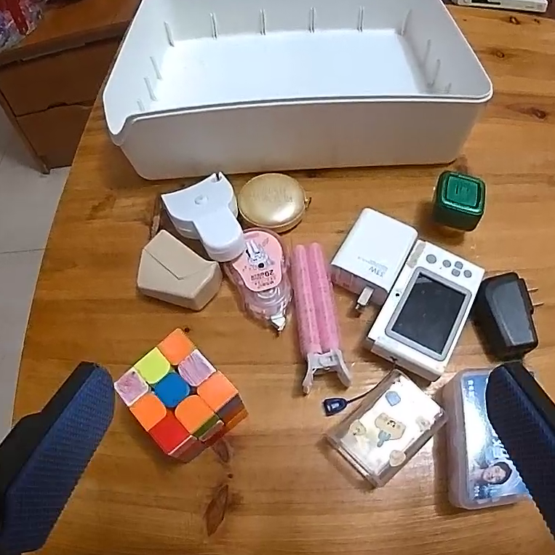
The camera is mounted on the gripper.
Reading the photo row by row from the bottom, which of the colourful puzzle cube at (x=175, y=393) or the pink roller clip at (x=313, y=285) would you reach first?
1) the colourful puzzle cube 2) the pink roller clip
1
If you sort the colourful puzzle cube at (x=175, y=393) and the round gold compact at (x=272, y=200) by negative x ascending, which is at index 0, the round gold compact at (x=272, y=200) or the colourful puzzle cube at (x=175, y=393)?
1) the round gold compact 2) the colourful puzzle cube
1
If things can only be pushed rightward in the camera's view, which of the round gold compact at (x=272, y=200) or the colourful puzzle cube at (x=175, y=393) should be pushed to widen the gap between them?
1) the round gold compact 2) the colourful puzzle cube
1
